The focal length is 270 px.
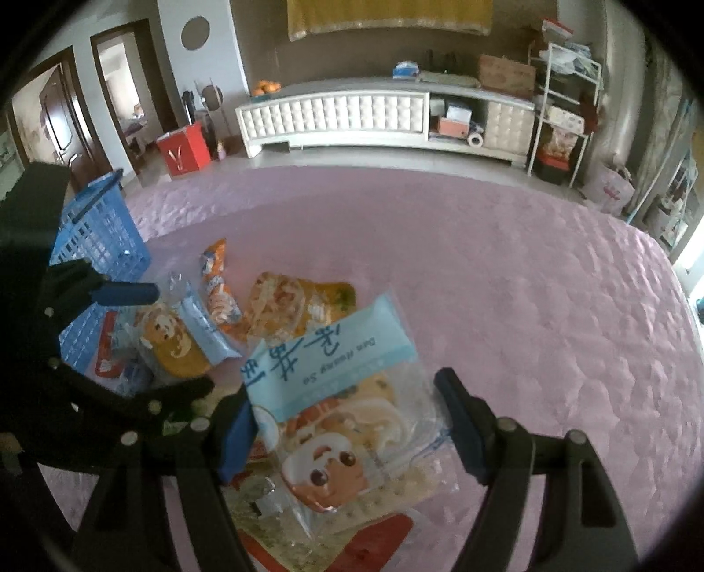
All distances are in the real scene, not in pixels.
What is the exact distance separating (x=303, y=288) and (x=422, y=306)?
97 millimetres

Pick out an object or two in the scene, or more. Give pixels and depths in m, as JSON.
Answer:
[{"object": "metal shelf rack", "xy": [541, 115], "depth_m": 0.856}, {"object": "white low cabinet", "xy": [374, 113], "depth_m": 1.170}, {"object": "red box", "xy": [181, 146], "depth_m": 1.330}, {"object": "light-blue cartoon packet", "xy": [334, 374], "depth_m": 0.096}]

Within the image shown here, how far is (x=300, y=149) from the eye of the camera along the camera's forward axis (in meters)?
1.444

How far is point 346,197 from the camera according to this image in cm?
31.9

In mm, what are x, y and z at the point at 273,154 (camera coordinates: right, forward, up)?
(-496, 1452, 889)

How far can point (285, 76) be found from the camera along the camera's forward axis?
127.4cm

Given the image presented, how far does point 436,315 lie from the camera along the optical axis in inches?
8.22

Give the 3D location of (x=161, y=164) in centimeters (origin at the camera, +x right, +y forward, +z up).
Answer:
(-181.1, 182.4, 125.9)

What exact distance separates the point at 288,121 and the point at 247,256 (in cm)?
141.3

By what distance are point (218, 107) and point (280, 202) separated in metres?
1.868

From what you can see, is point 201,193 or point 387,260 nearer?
point 387,260

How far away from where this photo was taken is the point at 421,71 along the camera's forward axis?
97.9 cm

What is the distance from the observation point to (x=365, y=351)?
102 mm

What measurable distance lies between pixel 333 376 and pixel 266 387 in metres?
0.026

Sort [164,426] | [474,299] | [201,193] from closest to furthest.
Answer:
1. [164,426]
2. [474,299]
3. [201,193]

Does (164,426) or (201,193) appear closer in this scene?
(164,426)

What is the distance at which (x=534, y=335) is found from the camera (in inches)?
7.30

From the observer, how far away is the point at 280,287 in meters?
0.212
